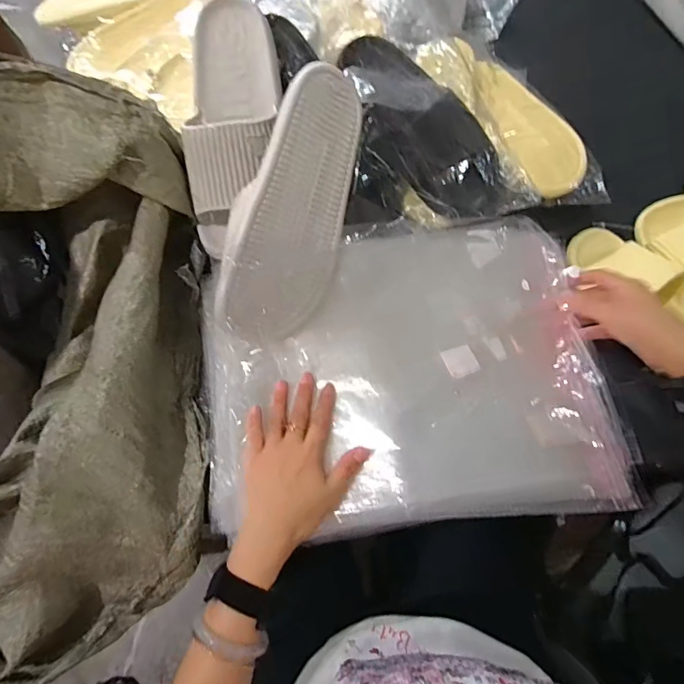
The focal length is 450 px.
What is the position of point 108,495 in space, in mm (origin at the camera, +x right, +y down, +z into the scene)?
(-207, 136, 402)

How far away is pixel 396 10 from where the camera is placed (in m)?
0.638

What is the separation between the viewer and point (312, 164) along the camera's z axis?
0.465m

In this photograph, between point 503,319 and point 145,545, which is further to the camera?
point 503,319

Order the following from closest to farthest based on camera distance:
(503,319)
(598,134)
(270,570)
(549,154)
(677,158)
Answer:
1. (270,570)
2. (503,319)
3. (549,154)
4. (677,158)
5. (598,134)

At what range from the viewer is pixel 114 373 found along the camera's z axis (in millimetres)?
408

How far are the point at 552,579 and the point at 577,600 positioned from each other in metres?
0.043

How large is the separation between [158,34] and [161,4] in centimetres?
4.9

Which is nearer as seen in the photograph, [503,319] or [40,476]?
[40,476]

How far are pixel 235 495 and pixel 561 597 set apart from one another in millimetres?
602

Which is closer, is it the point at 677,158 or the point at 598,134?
the point at 677,158

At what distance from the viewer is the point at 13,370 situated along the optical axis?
1.795ft

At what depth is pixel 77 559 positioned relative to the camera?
41.1 cm

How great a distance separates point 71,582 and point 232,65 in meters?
0.549

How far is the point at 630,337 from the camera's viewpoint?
0.422 m

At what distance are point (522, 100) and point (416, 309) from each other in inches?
14.01

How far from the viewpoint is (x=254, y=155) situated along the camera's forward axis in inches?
18.89

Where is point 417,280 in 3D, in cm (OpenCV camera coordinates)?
(8.8, -7.1, 52.6)

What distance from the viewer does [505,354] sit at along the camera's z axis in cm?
49.5

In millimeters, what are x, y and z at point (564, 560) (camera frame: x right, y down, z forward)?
(361, 354, 733)

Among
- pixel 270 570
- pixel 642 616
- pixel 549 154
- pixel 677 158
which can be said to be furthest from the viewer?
pixel 677 158

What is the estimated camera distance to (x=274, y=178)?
0.445 metres

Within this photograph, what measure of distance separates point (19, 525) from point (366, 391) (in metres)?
0.332
